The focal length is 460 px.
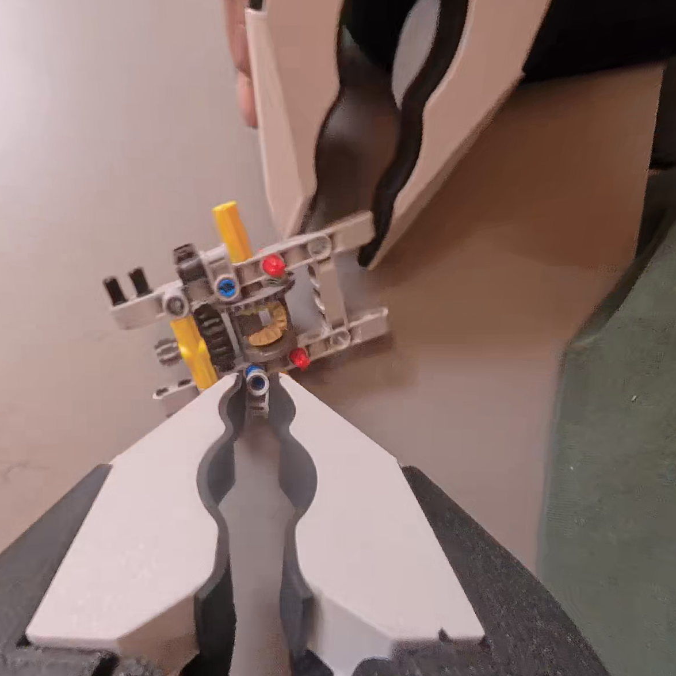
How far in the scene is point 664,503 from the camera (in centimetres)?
17.0

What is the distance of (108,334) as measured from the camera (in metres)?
0.16

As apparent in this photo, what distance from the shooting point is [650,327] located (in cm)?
18.6

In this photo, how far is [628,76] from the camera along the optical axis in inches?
9.70

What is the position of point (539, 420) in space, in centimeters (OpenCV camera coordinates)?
(8.0, 3.8, 20.6)

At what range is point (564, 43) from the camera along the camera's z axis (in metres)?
0.22

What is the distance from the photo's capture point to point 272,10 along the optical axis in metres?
0.12

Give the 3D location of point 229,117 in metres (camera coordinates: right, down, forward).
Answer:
(-0.045, -0.079, 0.188)

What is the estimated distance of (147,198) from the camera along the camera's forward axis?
172 mm

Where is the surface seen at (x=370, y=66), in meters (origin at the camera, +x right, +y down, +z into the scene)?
(0.007, -0.101, 0.210)

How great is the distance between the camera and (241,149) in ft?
0.61

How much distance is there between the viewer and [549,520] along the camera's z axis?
18.7 centimetres
